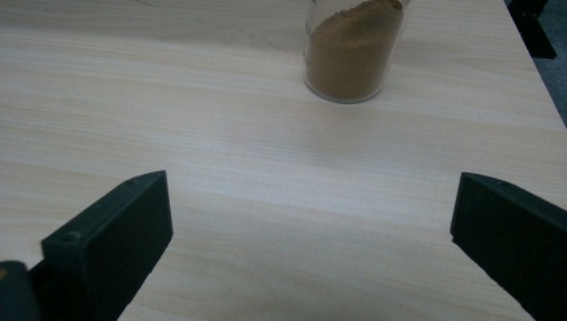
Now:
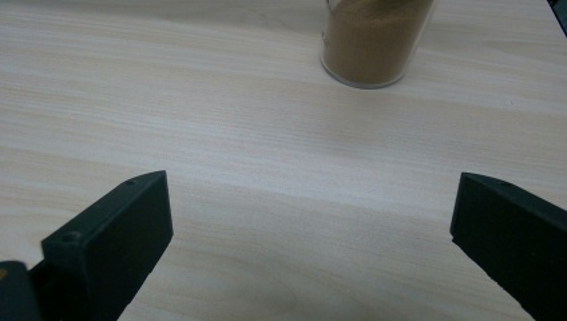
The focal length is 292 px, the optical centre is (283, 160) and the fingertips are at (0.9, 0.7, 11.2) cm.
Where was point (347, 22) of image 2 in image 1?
[324, 44]
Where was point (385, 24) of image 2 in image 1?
[357, 47]
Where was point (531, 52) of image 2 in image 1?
[497, 68]
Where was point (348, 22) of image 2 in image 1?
[325, 45]
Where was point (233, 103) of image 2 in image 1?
[222, 118]
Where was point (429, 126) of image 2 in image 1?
[403, 137]
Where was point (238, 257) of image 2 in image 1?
[225, 260]
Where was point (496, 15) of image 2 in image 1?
[465, 34]
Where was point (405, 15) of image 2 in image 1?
[376, 38]
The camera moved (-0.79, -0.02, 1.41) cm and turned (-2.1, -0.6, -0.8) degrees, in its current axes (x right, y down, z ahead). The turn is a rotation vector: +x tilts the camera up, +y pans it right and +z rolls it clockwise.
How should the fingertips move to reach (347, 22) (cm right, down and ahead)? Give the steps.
Same point in image 1: (324, 44)
Lens distortion: small
Corrected for the turn = (324, 44) rotated by (2.1, 0.6, 0.8) degrees = (330, 32)
Disparity in x = 330 − 347 = -17 px
Pixels from centre = 330 − 283 = 47 px
Depth = (focal length × move right − pixels from centre × move ahead) ÷ disparity = (292 × (-0.79) − 47 × 1.41) ÷ (-17) = (-230.68 − 66.27) ÷ (-17) = -296.95 ÷ (-17) = 17.5 cm
Right of the camera = (x − centre x) × depth ÷ focal length = (347 − 283) × 17.5 ÷ 292 = 3.8 cm
Down from the camera = (y − centre y) × depth ÷ focal length = (22 − 160) × 17.5 ÷ 292 = -8.3 cm
From the fingertips = (right, down, depth) − fingertips = (3.8, -8.3, 17.5) − (0.9, 0.7, 11.2) = (2.9, -9.0, 6.3) cm
Between the fingers? no
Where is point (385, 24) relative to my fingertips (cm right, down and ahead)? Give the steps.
Same point in image 1: (357, 47)
Lens distortion: small
Corrected for the turn = (357, 47) rotated by (2.1, 0.6, 0.8) degrees = (363, 35)
Disparity in x = 363 − 385 = -22 px
Pixels from centre = 363 − 283 = 80 px
Depth = (focal length × move right − pixels from centre × move ahead) ÷ disparity = (292 × (-0.79) − 80 × 1.41) ÷ (-22) = (-230.68 − 112.8) ÷ (-22) = -343.48 ÷ (-22) = 15.6 cm
Right of the camera = (x − centre x) × depth ÷ focal length = (385 − 283) × 15.6 ÷ 292 = 5.4 cm
Down from the camera = (y − centre y) × depth ÷ focal length = (24 − 160) × 15.6 ÷ 292 = -7.3 cm
From the fingertips = (right, down, depth) − fingertips = (5.4, -7.3, 15.6) − (0.9, 0.7, 11.2) = (4.5, -8.0, 4.4) cm
Between the fingers? no
